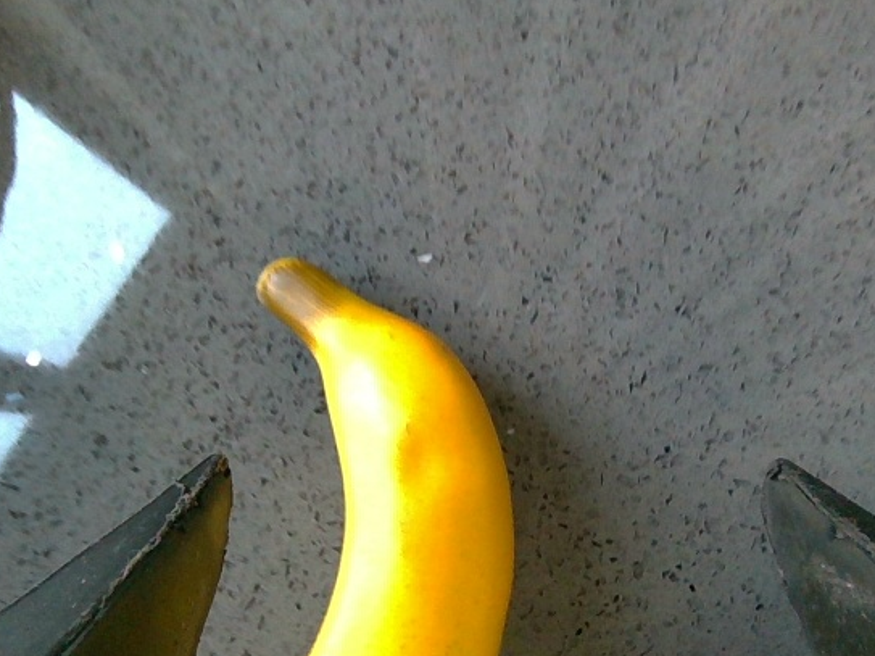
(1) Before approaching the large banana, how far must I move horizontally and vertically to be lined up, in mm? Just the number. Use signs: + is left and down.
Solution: [15, 46]
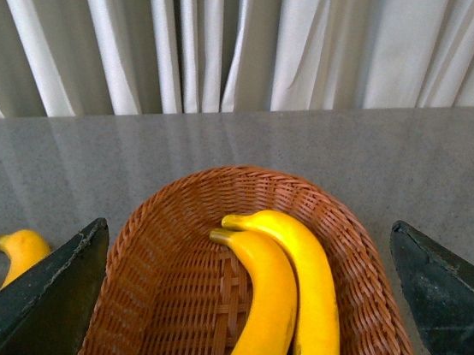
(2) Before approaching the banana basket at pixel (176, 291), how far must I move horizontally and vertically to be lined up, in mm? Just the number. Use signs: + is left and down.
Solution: [52, 214]
